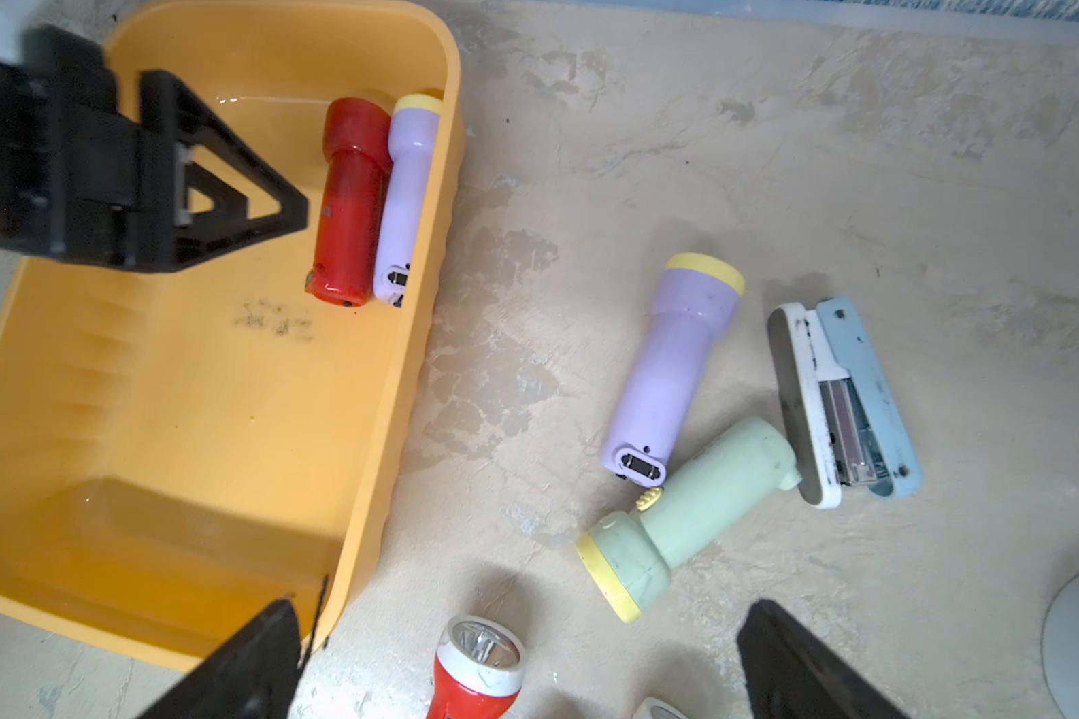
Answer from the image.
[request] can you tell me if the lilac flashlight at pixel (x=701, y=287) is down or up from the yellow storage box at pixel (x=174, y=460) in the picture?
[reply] up
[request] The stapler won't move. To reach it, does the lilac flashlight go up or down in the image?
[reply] down
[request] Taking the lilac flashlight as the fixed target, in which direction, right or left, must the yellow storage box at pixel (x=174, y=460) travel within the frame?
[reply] right
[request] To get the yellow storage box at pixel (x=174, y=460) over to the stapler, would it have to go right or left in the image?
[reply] right
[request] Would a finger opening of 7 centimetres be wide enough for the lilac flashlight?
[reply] yes
